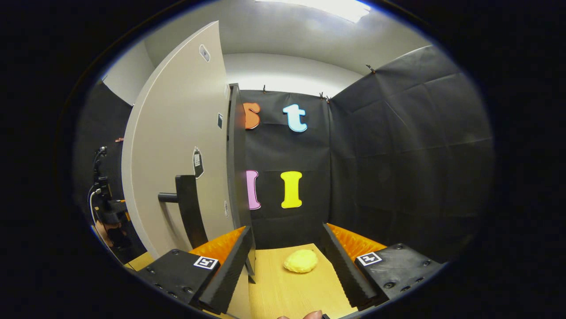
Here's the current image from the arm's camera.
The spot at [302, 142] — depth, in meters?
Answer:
That's 0.313 m.
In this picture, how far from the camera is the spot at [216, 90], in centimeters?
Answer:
Somewhere near 8.4 cm.
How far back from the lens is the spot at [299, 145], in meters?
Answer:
The spot at [299, 145] sits about 0.311 m away.
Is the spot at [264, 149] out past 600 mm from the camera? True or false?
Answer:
false
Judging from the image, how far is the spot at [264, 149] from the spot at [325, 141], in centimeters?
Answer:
I'd say 14.8 cm.
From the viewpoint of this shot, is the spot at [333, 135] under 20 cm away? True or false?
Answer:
false
